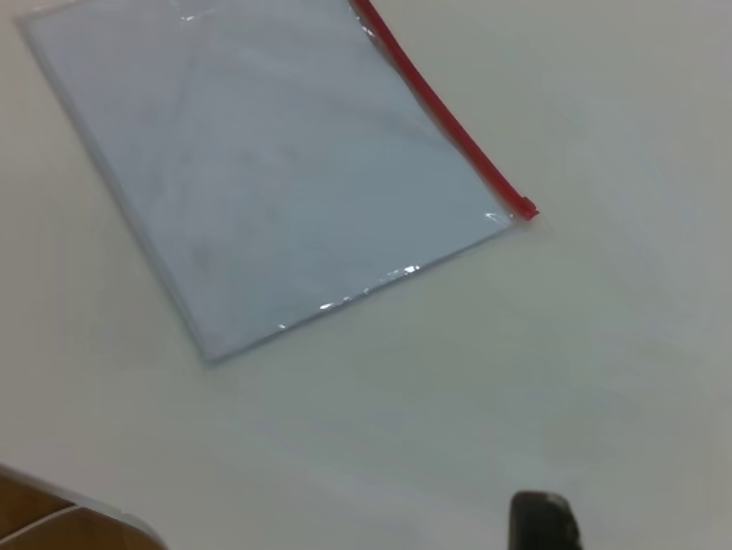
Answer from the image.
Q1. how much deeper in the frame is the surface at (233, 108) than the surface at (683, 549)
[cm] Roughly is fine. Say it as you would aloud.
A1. fifteen centimetres

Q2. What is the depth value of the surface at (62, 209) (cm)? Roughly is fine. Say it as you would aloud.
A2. fifty-seven centimetres

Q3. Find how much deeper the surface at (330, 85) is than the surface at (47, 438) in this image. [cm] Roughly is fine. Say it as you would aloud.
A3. sixteen centimetres

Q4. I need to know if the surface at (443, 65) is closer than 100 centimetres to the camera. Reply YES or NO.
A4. YES

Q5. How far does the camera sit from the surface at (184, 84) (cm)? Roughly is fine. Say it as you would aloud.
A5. sixty-four centimetres

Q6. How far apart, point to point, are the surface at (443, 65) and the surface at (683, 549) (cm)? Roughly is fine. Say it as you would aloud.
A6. thirty-eight centimetres

